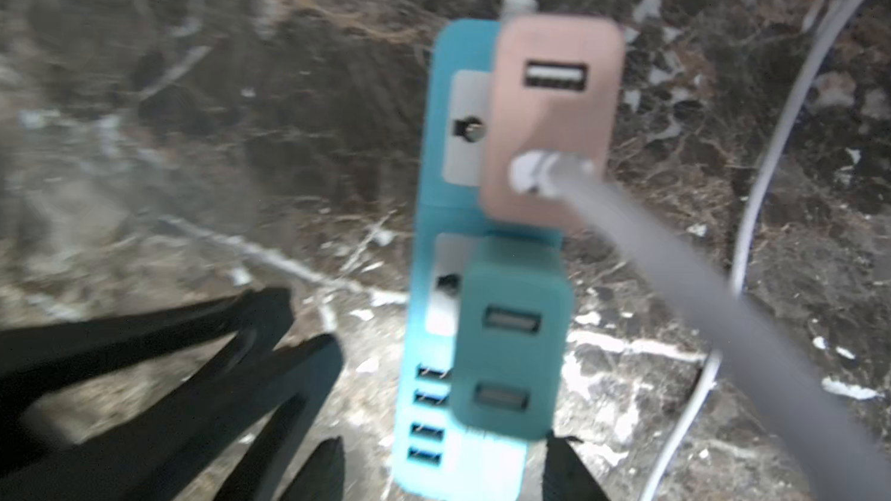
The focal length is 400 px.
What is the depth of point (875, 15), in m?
0.133
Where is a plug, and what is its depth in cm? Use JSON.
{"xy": [558, 64], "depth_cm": 8.2}
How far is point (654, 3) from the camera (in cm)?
14.3
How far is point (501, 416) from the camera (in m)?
0.095
